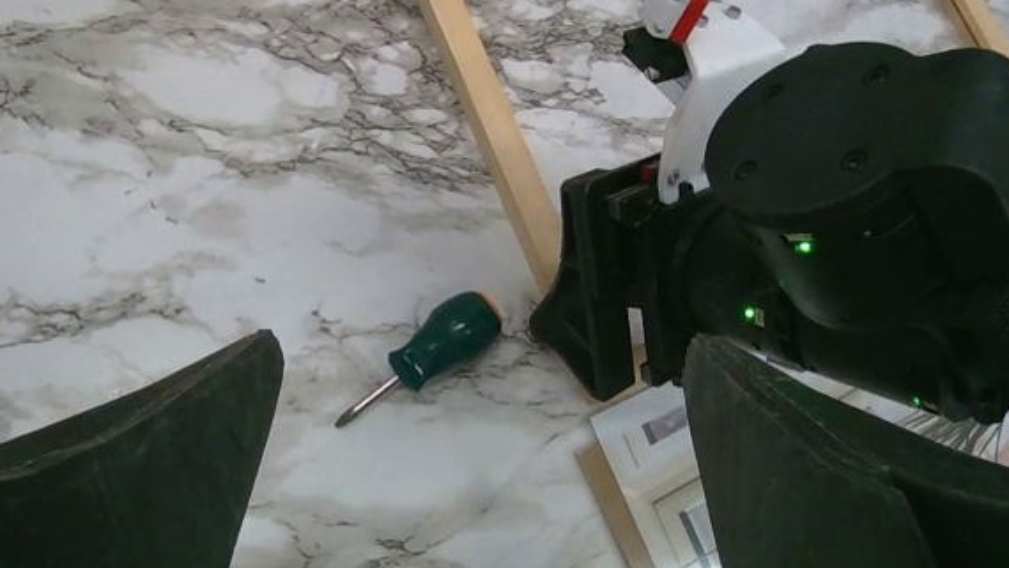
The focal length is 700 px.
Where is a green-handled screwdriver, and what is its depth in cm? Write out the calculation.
Position in the image: (461, 328)
Edge pixels: (336, 421), (492, 304)
Apparent span = sqrt((492 - 336)**2 + (421 - 304)**2) = 195 px
True span ~ 9.7 cm
Distance = focal length * true span / apparent span = 700 * 9.7 / 195 = 34.8 cm
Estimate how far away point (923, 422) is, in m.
0.436
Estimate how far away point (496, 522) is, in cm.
35.7
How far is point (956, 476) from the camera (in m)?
0.072
